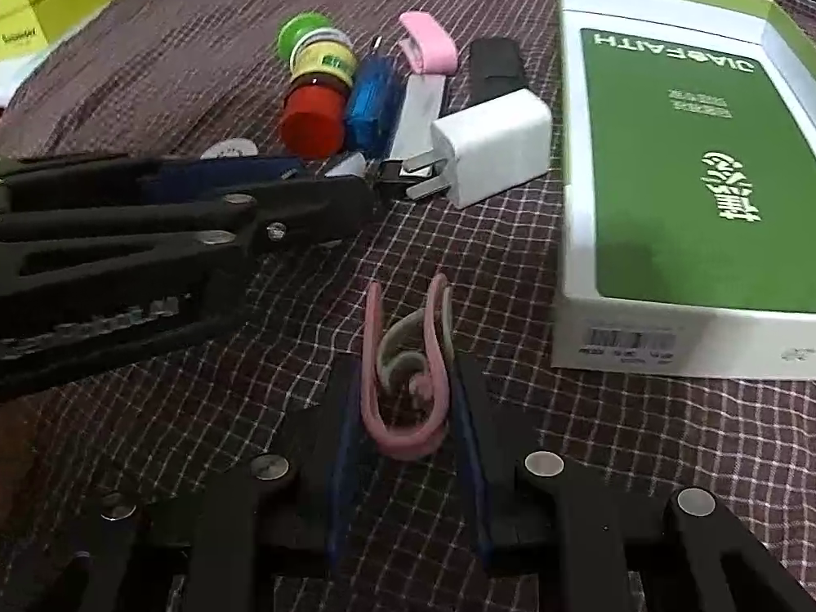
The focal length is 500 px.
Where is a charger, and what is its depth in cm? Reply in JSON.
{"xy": [491, 145], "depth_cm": 16.6}
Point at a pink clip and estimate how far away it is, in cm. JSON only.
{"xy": [427, 46], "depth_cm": 23.1}
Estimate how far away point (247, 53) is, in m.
0.298
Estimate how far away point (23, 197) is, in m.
0.114
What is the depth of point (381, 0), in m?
0.330
